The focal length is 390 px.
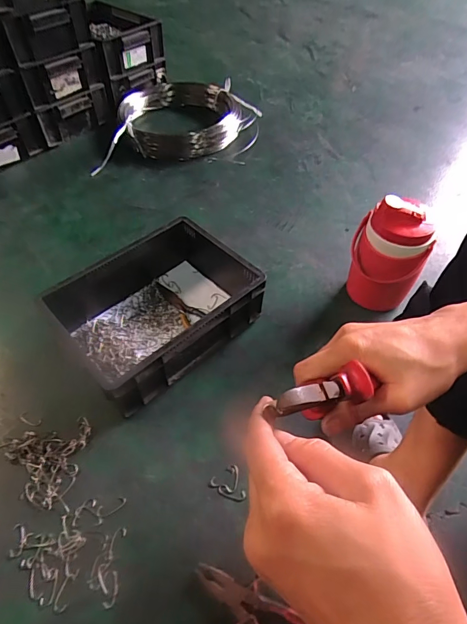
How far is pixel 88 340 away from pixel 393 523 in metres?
0.66

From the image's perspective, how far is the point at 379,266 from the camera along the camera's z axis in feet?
2.31

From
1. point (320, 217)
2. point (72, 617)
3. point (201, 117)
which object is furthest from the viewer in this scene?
point (201, 117)

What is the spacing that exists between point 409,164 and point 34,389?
1.18 m

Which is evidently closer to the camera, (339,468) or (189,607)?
(339,468)

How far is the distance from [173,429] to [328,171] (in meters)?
0.84

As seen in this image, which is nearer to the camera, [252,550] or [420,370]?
[252,550]

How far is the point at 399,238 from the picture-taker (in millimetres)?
651

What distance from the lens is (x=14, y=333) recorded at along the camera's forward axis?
760 millimetres

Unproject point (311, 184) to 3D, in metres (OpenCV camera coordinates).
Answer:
(0.214, -0.349, 1.066)

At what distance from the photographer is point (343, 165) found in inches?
43.95

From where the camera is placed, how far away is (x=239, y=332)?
0.75 metres

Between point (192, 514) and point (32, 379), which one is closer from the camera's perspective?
point (192, 514)

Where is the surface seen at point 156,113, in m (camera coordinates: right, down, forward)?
(-0.253, -0.651, 1.275)

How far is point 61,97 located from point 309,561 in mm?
1327

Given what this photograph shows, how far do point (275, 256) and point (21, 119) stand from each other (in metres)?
0.82

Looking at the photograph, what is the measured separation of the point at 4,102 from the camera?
102.0cm

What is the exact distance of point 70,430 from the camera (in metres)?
0.63

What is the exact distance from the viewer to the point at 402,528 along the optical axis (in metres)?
0.15

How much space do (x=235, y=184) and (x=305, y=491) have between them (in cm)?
100.3

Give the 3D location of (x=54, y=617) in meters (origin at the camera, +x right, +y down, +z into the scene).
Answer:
(-0.225, 0.382, 0.482)

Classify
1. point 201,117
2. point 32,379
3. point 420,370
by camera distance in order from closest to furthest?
point 420,370 < point 32,379 < point 201,117

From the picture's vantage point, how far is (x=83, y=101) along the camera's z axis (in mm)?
1171
